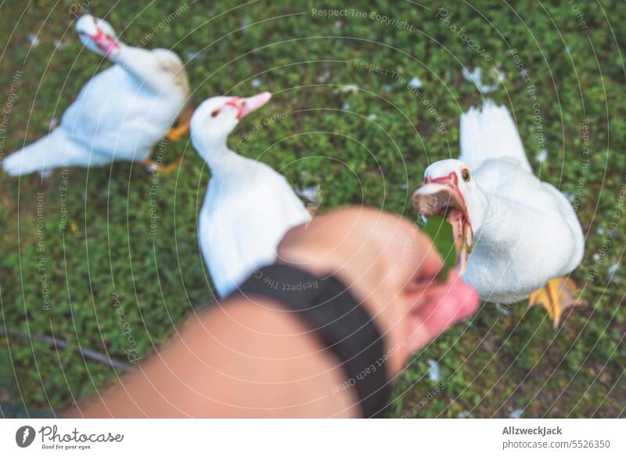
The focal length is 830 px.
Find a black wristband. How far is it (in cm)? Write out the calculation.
Pixel: (330, 327)
Opposite edges: (274, 264), (388, 397)
Apparent size = sqrt((388 - 274)^2 + (397 - 264)^2) = 175 px
Actual size: about 6.5 cm
Depth = focal length * actual size / apparent size = 830 * 6.5 / 175 = 30.8 cm
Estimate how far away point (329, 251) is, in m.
0.325
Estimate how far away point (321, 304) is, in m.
0.305
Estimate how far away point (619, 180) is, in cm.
44.3
